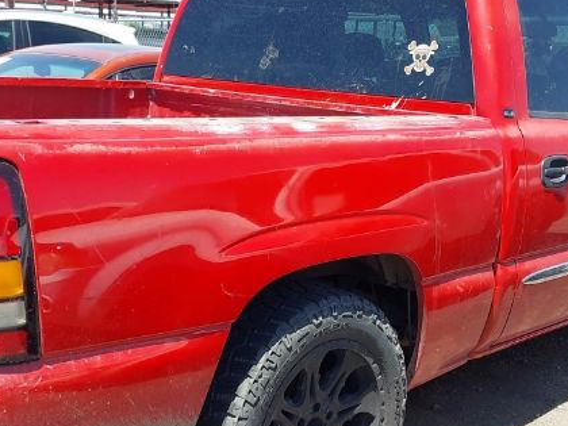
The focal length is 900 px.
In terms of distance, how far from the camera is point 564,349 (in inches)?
199

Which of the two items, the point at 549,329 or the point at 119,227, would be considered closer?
the point at 119,227

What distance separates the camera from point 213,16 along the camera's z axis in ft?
13.6

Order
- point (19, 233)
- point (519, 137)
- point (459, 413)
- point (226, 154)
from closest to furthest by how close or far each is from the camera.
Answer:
point (19, 233), point (226, 154), point (519, 137), point (459, 413)

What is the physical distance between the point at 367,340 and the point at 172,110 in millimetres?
1828

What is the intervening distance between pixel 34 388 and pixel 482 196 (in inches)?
67.3

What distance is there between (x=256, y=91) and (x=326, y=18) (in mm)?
427

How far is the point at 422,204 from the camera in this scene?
2876 mm

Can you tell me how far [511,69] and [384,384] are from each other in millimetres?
1242

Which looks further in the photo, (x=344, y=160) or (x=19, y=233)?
(x=344, y=160)

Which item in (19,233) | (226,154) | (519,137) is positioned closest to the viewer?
(19,233)

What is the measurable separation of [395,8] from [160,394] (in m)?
1.89

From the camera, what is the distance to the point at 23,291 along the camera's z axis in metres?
1.99

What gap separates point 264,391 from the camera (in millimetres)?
2498

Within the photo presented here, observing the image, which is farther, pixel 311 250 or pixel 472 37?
pixel 472 37

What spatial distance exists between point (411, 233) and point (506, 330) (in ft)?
2.82

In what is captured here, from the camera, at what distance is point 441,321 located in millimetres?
3090

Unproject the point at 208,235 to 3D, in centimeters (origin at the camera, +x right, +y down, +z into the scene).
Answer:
(-19, 6, 228)

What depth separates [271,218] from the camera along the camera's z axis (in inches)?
95.8

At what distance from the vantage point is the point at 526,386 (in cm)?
450

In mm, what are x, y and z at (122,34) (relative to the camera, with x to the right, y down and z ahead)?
(-1826, -2010, 10145)

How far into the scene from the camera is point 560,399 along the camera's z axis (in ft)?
14.3

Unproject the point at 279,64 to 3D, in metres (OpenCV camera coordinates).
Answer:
(-0.02, -0.63, 3.82)
